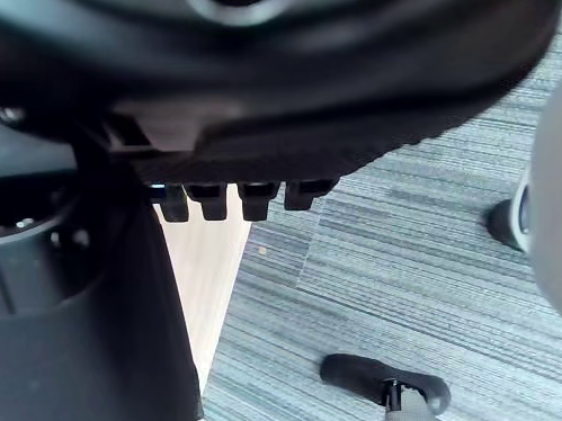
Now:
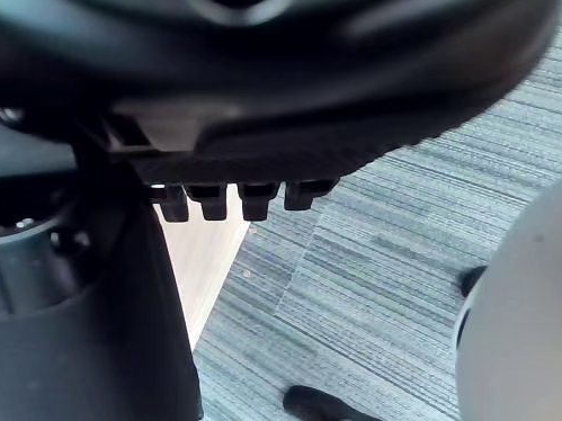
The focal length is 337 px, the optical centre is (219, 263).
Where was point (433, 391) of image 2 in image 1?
[472, 335]
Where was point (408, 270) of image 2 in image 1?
[429, 218]
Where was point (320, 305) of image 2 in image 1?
[343, 269]
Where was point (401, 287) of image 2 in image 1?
[424, 236]
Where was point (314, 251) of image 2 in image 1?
[329, 216]
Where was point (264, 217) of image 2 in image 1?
on the gripper
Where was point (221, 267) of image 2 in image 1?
[234, 252]
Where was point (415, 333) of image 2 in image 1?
[445, 281]
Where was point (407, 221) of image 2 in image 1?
[420, 167]
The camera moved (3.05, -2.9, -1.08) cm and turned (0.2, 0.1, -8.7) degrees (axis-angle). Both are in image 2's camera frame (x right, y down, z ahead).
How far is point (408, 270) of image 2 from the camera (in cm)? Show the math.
In image 1: (429, 218)
Lens distortion: small
With the camera's turn undone = (429, 218) rotated by (-0.2, -0.1, 8.7) degrees = (432, 251)
Parallax in x = 432 - 408 = 24 px
Pixels from centre = 432 - 219 = 213 px
Depth = (focal length * move right - pixels from centre * move ahead) / parallax = (337 * 3.05 - 213 * (-1.08)) / 24 = (1027.85 - (-230.04)) / 24 = 1257.89 / 24 = 52.4 cm
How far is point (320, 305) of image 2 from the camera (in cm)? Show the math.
In image 1: (343, 269)
Lens distortion: small
With the camera's turn undone = (343, 269) rotated by (-0.2, -0.1, 8.7) degrees = (340, 289)
Parallax in x = 340 - 320 = 20 px
Pixels from centre = 340 - 219 = 121 px
Depth = (focal length * move right - pixels from centre * move ahead) / parallax = (337 * 3.05 - 121 * (-1.08)) / 20 = (1027.85 - (-130.68)) / 20 = 1158.53 / 20 = 57.9 cm
